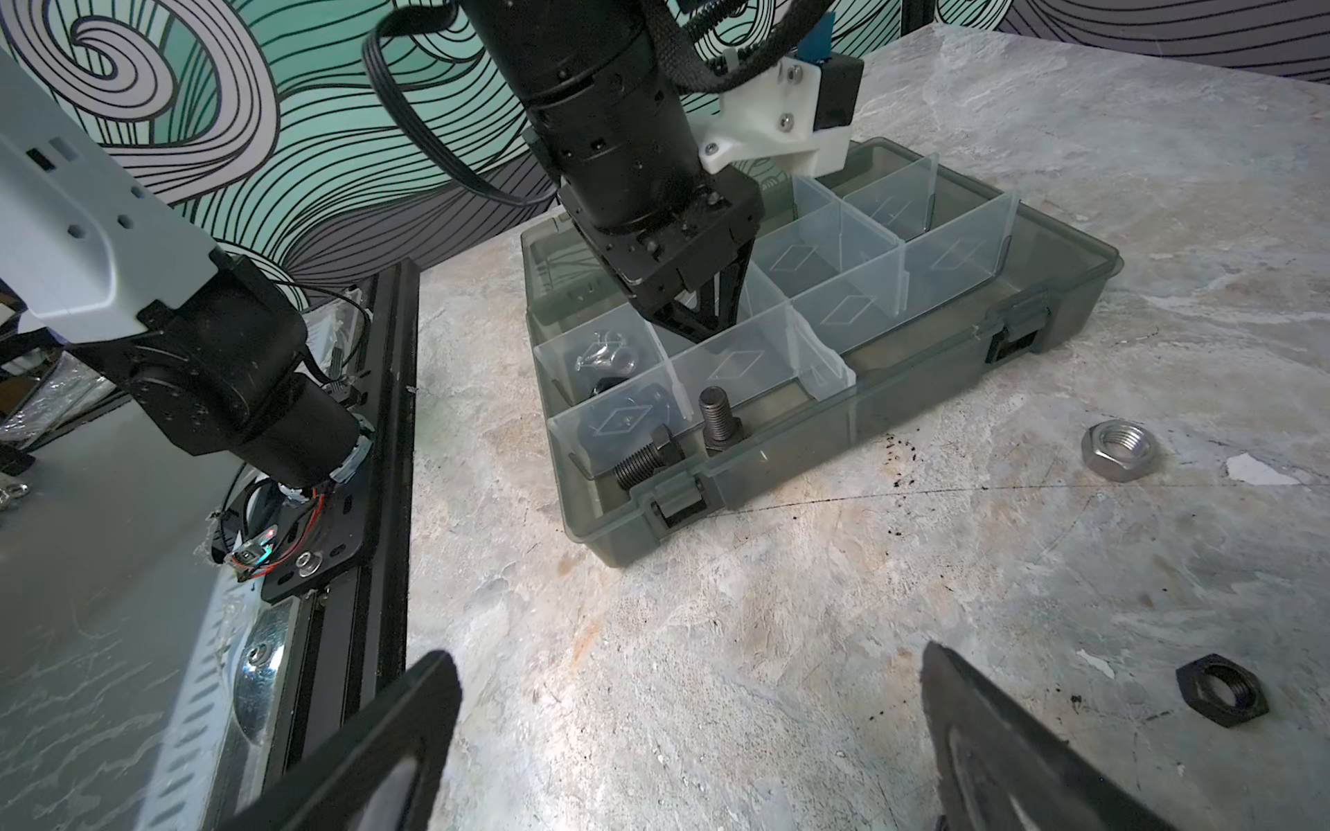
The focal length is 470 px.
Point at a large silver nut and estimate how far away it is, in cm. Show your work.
Position in the image: (1119, 448)
Edge pixels: (1108, 479), (1130, 421)
Size in the image = √((1130 - 1108)² + (479 - 421)²) = 62 px
Real size ≈ 2.7 cm
Depth = focal length · real size / size in the image = 470 · 2.7 / 62 = 20.5 cm
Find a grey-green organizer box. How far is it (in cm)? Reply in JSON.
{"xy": [939, 298], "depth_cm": 29.5}
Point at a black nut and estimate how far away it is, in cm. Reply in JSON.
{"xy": [1212, 670], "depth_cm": 16.2}
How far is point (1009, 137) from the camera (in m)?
0.40
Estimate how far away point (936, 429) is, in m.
0.25
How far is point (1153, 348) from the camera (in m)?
0.25
